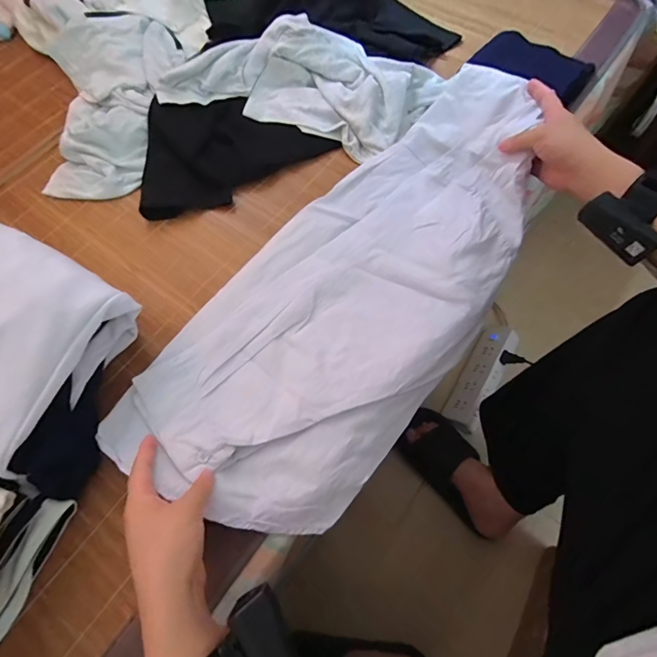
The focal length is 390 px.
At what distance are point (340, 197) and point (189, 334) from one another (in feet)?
0.829

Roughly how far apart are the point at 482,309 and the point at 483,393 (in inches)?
12.49

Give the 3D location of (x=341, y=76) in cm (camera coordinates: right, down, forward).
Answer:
(1.9, -37.2, 57.8)

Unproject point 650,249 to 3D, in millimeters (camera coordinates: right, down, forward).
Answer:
(289, -71, 351)

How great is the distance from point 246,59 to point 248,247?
298 millimetres

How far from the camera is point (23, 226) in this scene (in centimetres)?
51.9

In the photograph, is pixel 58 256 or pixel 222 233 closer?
pixel 58 256

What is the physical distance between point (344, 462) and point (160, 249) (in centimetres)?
34.6

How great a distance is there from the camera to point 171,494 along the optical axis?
0.350 m

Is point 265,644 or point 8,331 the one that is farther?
point 8,331

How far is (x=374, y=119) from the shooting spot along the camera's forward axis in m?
0.546

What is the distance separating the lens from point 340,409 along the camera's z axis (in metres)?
0.398

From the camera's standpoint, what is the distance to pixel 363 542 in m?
0.712

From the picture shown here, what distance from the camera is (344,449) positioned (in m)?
0.389

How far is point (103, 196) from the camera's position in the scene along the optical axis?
52.9 cm

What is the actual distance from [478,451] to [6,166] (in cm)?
86.7

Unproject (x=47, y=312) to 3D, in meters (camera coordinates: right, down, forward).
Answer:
(-0.248, -0.015, 0.346)

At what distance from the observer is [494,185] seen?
0.497m

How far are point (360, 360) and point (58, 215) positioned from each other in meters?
0.450

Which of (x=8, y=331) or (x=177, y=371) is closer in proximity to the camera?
(x=8, y=331)

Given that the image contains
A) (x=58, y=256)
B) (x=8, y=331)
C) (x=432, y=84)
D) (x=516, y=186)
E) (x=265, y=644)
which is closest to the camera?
(x=265, y=644)

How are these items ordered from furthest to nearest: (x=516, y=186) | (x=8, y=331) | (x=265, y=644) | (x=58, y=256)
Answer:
1. (x=516, y=186)
2. (x=58, y=256)
3. (x=8, y=331)
4. (x=265, y=644)

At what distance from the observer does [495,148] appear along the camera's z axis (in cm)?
48.2
